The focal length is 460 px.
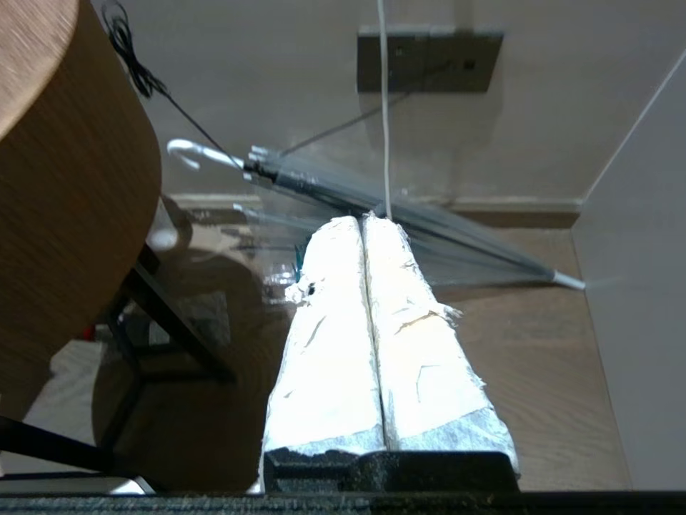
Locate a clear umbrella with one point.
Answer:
[452,234]

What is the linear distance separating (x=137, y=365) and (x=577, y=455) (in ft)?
2.231

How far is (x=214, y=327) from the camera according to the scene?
0.771 m

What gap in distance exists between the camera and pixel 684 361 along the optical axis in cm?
54.8

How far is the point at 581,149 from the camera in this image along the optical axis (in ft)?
2.317

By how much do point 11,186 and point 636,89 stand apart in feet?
2.249

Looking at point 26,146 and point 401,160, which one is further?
point 401,160

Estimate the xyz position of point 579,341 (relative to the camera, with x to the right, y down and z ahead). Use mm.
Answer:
(378, 136, 761)

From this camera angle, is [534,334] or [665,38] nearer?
[665,38]

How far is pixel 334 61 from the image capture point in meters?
0.584

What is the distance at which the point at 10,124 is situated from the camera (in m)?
0.232

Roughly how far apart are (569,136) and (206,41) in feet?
1.697

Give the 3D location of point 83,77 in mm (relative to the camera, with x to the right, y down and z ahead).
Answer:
(-163, -112, 281)

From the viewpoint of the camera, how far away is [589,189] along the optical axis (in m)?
0.788

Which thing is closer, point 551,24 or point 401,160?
point 551,24

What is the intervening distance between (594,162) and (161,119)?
26.19 inches

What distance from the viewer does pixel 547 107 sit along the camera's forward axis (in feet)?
2.095

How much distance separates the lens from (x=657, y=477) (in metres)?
0.607
